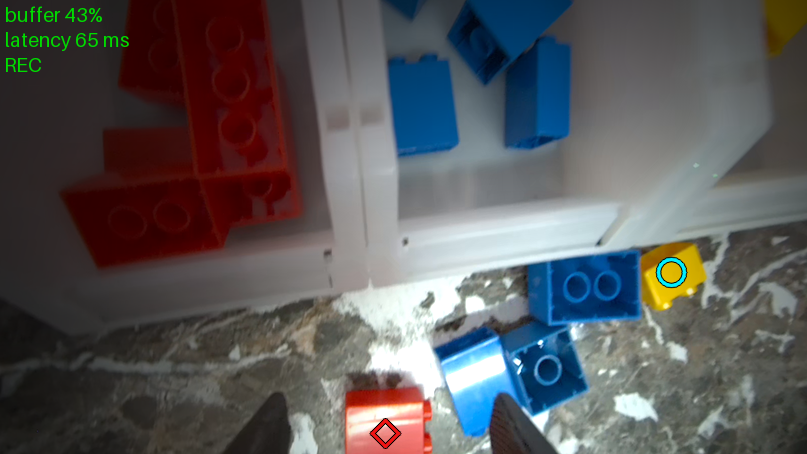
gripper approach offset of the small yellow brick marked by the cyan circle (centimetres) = 8
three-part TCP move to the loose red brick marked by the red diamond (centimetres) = right: 0, down: 7, forward: 4
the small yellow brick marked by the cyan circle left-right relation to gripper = right
